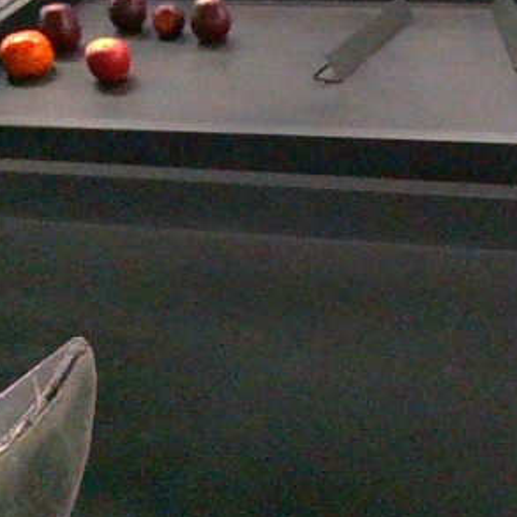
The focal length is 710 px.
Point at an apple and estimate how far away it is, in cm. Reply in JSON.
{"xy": [106, 53], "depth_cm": 118.6}
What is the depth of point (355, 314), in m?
0.709
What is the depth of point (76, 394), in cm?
9.2
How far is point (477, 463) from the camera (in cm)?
56.2
